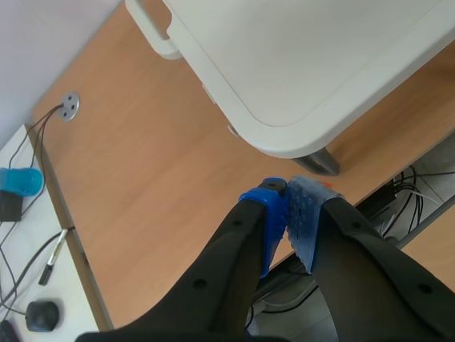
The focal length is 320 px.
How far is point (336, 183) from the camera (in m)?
0.471
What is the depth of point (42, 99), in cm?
81.3
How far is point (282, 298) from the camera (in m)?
1.109
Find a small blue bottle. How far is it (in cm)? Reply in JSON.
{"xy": [24, 182], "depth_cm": 72.6}
